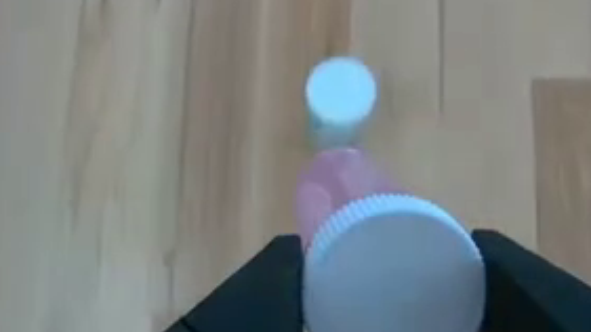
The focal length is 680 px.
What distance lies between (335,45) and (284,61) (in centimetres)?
2.6

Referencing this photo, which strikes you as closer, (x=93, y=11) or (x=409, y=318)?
(x=409, y=318)

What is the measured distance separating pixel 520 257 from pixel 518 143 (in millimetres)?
237

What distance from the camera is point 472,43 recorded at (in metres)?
0.33

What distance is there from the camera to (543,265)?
0.09m

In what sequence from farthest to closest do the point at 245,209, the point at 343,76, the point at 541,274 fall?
the point at 245,209, the point at 343,76, the point at 541,274

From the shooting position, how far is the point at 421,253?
0.09 m

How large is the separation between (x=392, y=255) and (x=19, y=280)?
258mm

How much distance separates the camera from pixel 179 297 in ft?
1.00

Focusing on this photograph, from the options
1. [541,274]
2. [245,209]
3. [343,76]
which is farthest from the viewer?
[245,209]

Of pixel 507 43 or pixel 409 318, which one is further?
pixel 507 43

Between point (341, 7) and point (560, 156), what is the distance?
0.13 m

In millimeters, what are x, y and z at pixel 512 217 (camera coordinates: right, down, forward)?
(100, 24, 310)

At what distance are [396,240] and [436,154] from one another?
0.23 metres

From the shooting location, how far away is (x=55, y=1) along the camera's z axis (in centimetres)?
33.6

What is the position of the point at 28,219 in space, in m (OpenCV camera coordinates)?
(-0.121, 0.024, 0.314)

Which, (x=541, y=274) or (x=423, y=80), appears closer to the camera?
(x=541, y=274)

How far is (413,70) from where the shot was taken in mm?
325

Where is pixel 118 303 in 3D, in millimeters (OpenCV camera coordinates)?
(-78, 61, 306)

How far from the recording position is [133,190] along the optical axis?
316 millimetres

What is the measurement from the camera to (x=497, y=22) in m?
0.33

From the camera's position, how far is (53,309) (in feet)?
1.00

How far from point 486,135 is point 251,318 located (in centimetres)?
26.2
